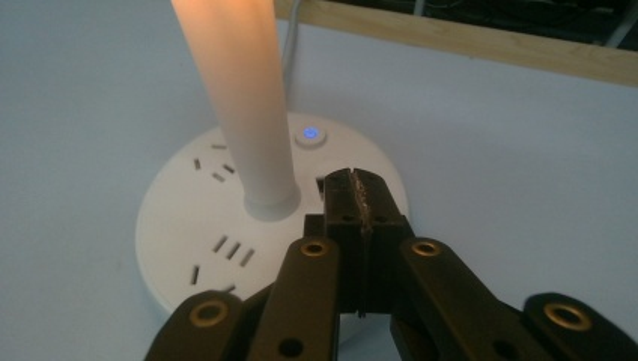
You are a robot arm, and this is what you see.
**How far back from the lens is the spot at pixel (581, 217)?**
Approx. 166 mm.

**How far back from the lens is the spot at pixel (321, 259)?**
Approx. 68 mm.

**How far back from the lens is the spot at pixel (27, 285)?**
Approx. 148 mm.

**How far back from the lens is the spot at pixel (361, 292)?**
Approx. 79 mm.

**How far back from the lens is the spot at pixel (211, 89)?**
Approx. 88 mm.

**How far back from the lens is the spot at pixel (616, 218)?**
Approx. 165 mm.

